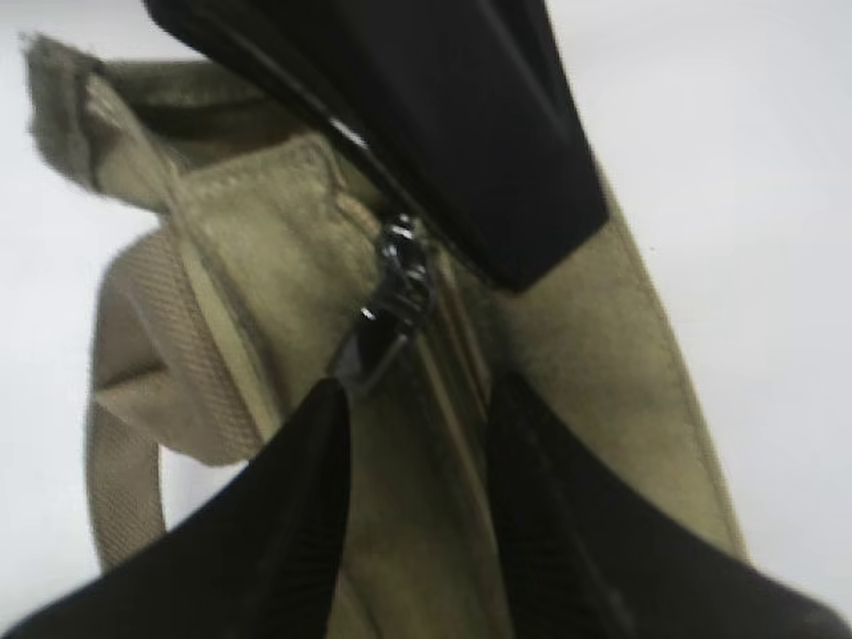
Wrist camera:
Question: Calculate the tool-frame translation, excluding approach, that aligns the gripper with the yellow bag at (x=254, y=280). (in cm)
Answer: 3.3 centimetres to the left, 2.2 centimetres up

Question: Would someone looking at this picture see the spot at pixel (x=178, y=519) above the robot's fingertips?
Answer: No

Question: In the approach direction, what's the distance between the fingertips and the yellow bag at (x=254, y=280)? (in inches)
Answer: Around 0.9 inches

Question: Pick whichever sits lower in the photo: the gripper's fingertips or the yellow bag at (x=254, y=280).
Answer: The gripper's fingertips

